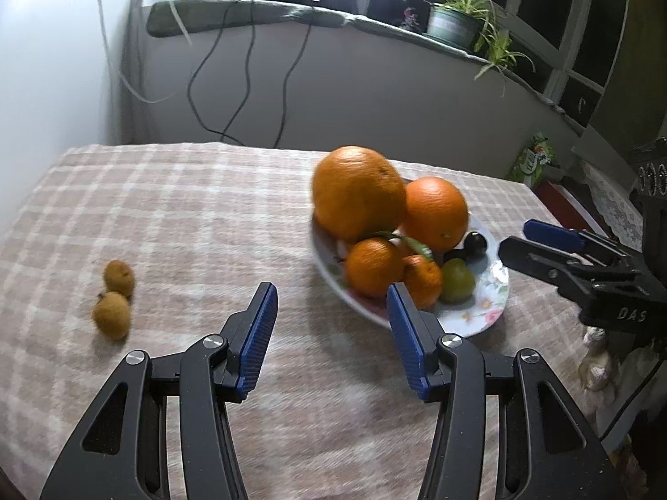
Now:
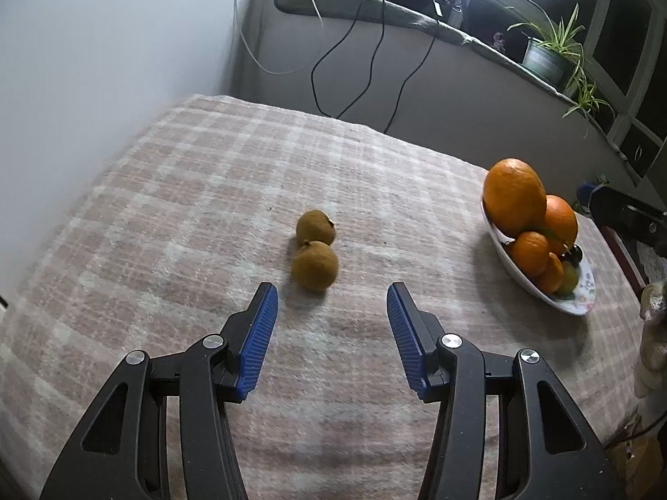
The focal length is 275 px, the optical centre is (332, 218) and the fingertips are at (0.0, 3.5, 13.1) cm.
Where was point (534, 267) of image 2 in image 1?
[374, 288]
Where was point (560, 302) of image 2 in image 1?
[446, 316]
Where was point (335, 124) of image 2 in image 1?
[183, 150]
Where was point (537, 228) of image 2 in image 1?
[382, 232]
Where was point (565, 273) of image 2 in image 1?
[447, 277]
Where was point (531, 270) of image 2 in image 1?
[369, 292]
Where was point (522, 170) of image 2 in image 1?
[350, 161]
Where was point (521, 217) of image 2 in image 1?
[351, 223]
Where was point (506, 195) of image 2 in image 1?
[325, 200]
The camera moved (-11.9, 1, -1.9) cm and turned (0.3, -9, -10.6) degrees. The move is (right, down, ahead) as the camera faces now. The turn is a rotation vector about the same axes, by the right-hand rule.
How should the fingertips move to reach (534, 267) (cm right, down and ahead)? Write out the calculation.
Same point in image 1: (374, 288)
Lens distortion: too large to triangulate
Depth ≈ 17.0 cm
Right of the camera ≈ 15.9 cm
Down from the camera ≈ 3.9 cm
Offset = (right, down, depth) − fingertips = (15.9, 3.9, 17.0) − (0.0, 3.5, 13.1) = (15.9, 0.4, 3.9) cm
Is that point where the fingertips would close? no
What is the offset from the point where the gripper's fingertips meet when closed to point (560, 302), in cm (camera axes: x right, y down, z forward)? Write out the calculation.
Same point in image 1: (446, 316)
Lens distortion: too large to triangulate
Depth ≈ 18.1 cm
Right of the camera ≈ 21.4 cm
Down from the camera ≈ 7.9 cm
Offset = (right, down, depth) − fingertips = (21.4, 7.9, 18.1) − (0.0, 3.5, 13.1) = (21.4, 4.4, 5.0) cm
Is that point where the fingertips would close? no
